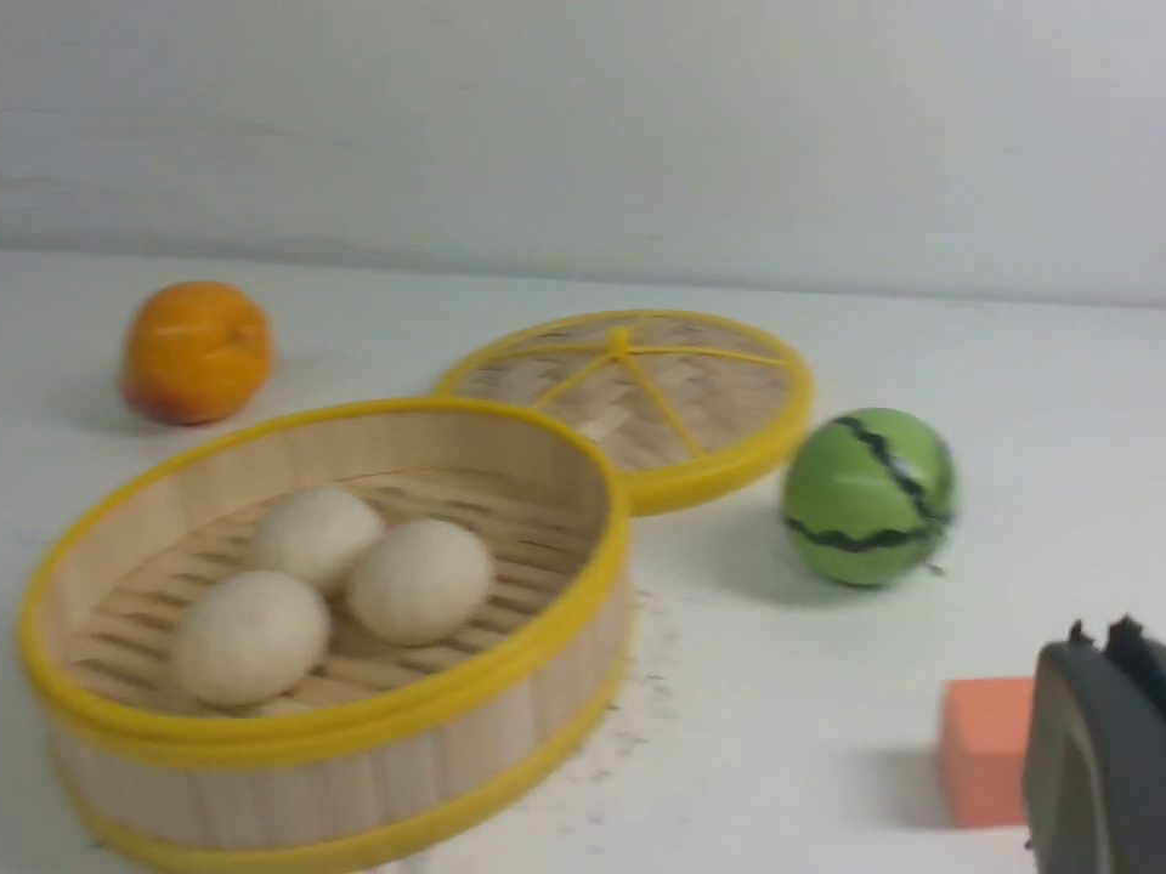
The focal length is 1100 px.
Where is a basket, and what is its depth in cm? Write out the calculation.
Location: (352, 716)
Opposite edges: (50, 728), (626, 549)
Apparent span = √((626 - 50)² + (728 - 549)²) = 603 px
True span ≈ 19.3 cm
Depth = focal length × true span / apparent span = 1100 × 19.3 / 603 = 35.2 cm
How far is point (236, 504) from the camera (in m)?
0.498
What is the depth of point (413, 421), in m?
0.500
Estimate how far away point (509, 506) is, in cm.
48.3
